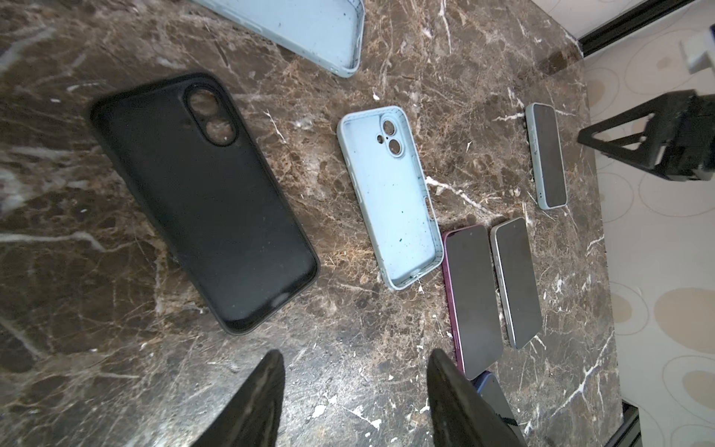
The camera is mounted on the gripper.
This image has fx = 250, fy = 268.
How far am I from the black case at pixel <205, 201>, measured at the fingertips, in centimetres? 13.1 centimetres, roughly.
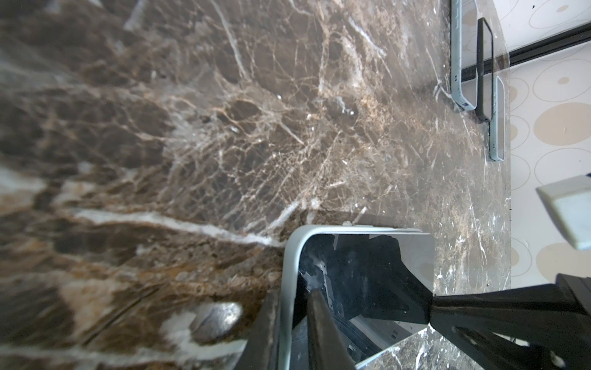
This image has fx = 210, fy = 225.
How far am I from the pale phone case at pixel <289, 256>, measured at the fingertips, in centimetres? 2.0 centimetres, roughly.
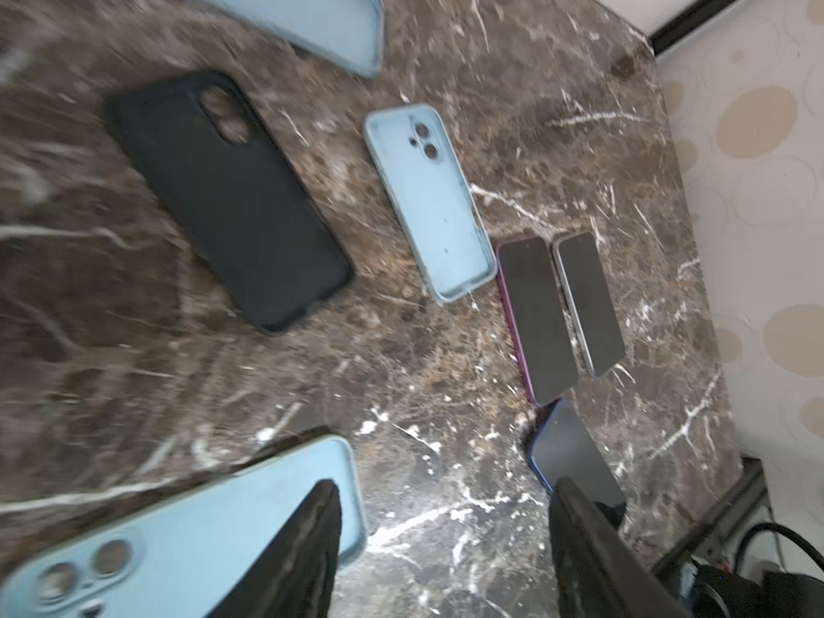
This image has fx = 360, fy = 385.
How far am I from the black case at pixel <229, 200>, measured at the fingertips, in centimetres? 20.8 centimetres, roughly.
